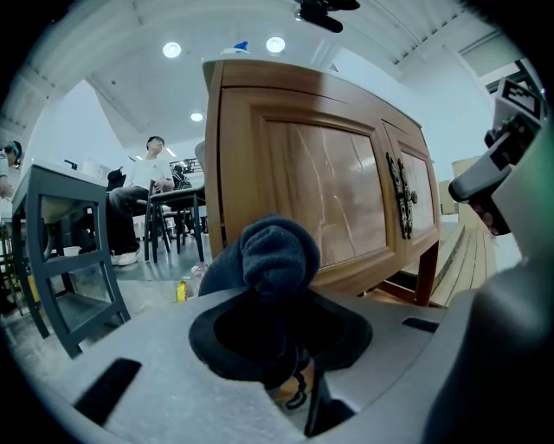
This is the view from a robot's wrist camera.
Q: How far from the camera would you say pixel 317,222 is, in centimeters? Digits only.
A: 14.3
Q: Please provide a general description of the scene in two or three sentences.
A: A wide-angle camera view shows a dark, bunched cloth at the gripper in front of a brown wooden cabinet with decorative dark handles. To the left, there is a dark grey stool-like frame, and a person is seated in the background. The room is bright, with pale walls and round ceiling lights.
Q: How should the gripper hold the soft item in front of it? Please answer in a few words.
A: Pinch a fold firmly, then lift.
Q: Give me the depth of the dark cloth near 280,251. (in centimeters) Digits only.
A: 8.0
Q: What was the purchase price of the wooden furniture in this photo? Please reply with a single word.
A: Unknown
